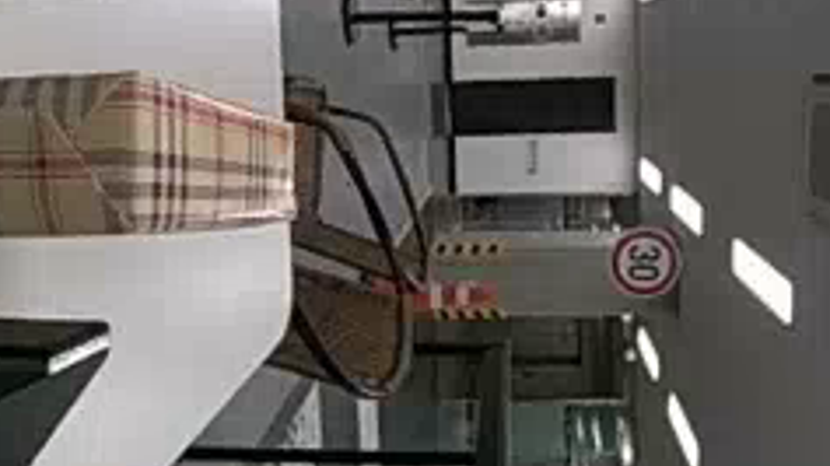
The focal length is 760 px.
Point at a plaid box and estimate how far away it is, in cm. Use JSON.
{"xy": [82, 155], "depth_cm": 13.4}
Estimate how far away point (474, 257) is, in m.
8.19
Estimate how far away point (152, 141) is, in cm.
14.1
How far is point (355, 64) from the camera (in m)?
5.32
